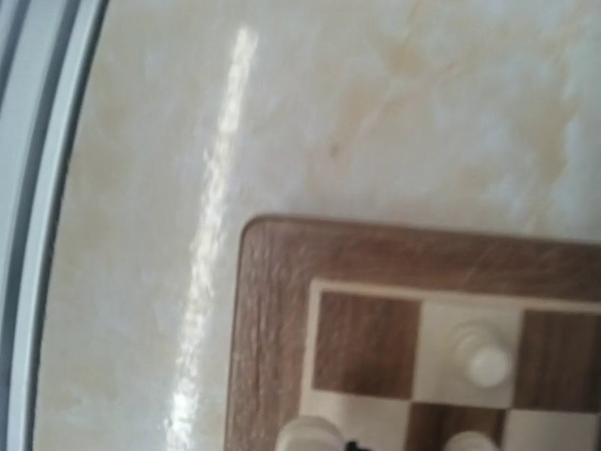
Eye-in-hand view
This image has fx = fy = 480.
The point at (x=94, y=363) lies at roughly 179 mm from the camera.
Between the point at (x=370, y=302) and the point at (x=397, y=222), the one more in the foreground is the point at (x=370, y=302).
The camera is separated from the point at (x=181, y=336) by 173 mm.
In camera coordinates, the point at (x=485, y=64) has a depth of 164 mm.
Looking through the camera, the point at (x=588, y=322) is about 128 mm away.
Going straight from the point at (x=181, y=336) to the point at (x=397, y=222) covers 89 mm.
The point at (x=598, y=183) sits 154 mm from the camera.
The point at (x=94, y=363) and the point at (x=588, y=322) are 177 mm apart.
